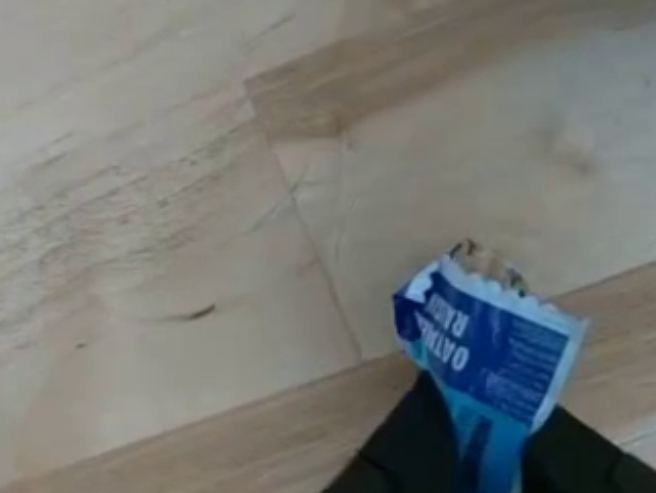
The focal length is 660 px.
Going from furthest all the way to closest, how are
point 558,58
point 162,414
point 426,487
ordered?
point 162,414, point 558,58, point 426,487

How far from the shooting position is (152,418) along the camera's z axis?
0.396ft

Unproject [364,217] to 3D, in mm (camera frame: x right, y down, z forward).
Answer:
(6, -5, 108)

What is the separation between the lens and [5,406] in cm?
12.2

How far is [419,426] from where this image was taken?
8.1cm

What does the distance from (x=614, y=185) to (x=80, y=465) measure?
0.348ft

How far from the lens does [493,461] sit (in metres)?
0.080

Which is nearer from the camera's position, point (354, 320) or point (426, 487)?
point (426, 487)

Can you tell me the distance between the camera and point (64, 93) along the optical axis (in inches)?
4.25

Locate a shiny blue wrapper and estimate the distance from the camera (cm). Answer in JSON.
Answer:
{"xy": [487, 354], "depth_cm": 8.4}

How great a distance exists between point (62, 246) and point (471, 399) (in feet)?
0.236

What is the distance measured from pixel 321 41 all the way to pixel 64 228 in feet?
0.170

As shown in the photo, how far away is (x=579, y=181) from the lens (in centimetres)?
10.3

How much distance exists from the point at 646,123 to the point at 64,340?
103 mm

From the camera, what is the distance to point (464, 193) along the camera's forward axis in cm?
10.5

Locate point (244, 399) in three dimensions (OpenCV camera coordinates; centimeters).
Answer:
(-1.5, 2.7, 11.8)

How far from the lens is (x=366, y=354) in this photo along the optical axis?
0.374ft

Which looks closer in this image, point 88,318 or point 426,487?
point 426,487
